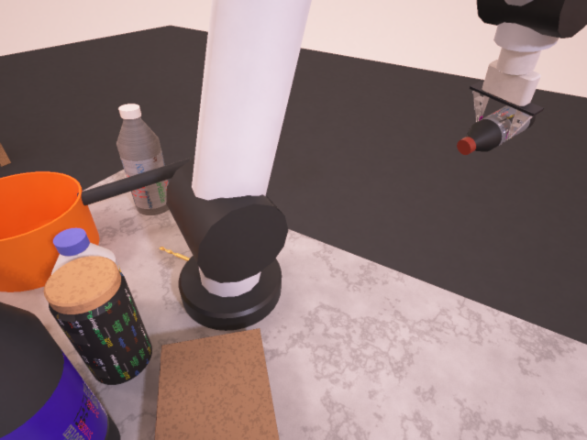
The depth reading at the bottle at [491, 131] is 59.9cm.
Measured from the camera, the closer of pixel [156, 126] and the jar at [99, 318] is the jar at [99, 318].
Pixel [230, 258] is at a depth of 36.9cm.
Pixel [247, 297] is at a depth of 44.1cm.
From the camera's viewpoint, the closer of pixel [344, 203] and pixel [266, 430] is pixel [266, 430].
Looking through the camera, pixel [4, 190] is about 53.0cm away.
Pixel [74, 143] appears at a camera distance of 227.8cm.
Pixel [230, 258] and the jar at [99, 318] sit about 13.4cm from each other.
